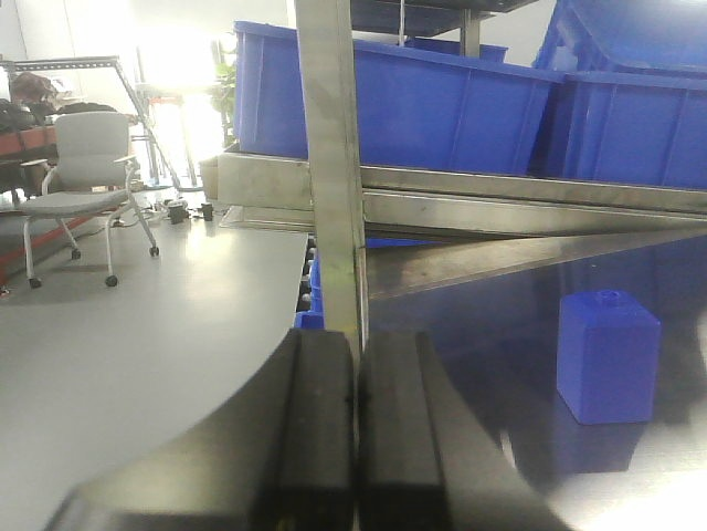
Horizontal centring requires the small blue plastic bottle-shaped block seen at 610,334 to move toward the left.
toward the blue bin seen at 624,127, the camera-relative depth direction for the small blue plastic bottle-shaped block seen at 610,334: farther
With the camera unmoved, the horizontal direction the boxy blue plastic block seen at 666,44 must move in to be centred is left.
